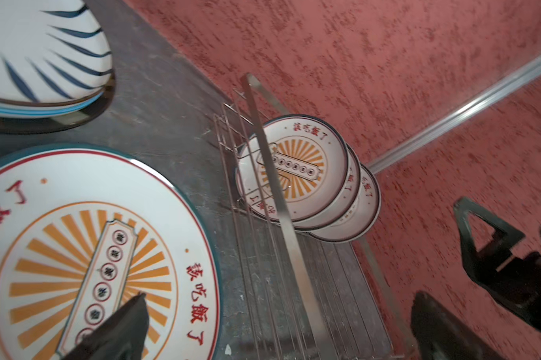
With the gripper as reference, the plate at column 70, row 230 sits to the left.
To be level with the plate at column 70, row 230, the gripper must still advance 0.088 meters.
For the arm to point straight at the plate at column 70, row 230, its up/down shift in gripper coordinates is 0.042 meters down.
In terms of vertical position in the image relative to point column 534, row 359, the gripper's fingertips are further up.
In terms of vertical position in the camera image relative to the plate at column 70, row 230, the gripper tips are further down.
